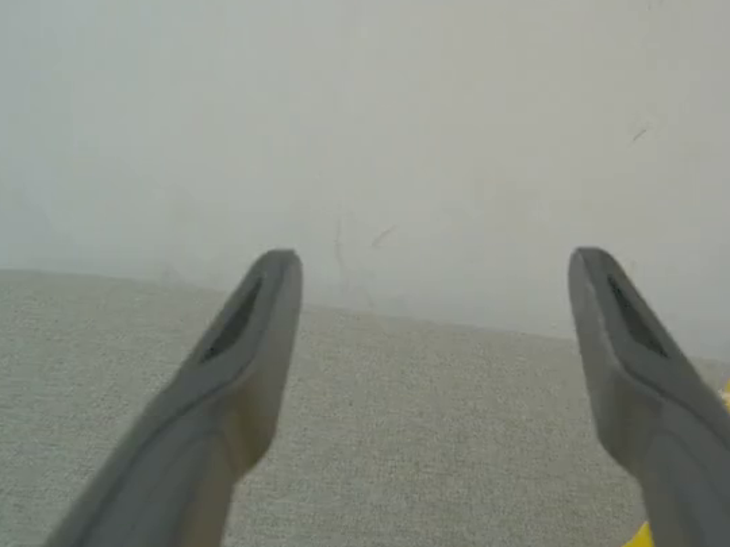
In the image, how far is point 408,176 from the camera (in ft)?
1.833

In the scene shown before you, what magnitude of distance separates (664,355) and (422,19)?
46.4 centimetres

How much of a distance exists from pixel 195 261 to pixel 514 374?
0.339m

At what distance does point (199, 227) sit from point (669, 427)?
572 mm

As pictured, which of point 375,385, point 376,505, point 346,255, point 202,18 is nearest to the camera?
point 376,505

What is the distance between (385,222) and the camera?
58.2 centimetres

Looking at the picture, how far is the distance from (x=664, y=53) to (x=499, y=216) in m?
0.189

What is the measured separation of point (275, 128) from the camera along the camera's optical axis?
55.8 cm

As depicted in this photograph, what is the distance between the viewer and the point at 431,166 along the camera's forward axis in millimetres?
552

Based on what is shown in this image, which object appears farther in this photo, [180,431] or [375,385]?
[375,385]

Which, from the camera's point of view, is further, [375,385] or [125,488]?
[375,385]

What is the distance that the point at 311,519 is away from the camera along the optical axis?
0.965 feet

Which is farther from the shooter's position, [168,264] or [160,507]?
[168,264]

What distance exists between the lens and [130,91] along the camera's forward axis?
562 millimetres

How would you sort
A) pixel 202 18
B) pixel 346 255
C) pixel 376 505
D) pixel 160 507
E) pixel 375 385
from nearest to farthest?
pixel 160 507 < pixel 376 505 < pixel 375 385 < pixel 202 18 < pixel 346 255

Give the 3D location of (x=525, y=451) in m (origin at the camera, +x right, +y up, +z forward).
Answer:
(0.082, -0.092, 0.338)

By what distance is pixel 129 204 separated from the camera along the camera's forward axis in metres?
0.612

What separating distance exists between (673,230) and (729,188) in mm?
58

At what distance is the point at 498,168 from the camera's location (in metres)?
0.543

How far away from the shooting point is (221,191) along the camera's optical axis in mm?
592

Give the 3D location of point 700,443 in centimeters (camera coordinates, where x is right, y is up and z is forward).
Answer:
(3.7, -1.9, 6.9)

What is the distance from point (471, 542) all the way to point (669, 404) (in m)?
0.233

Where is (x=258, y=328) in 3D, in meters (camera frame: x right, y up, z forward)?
(-0.014, -0.007, 0.091)
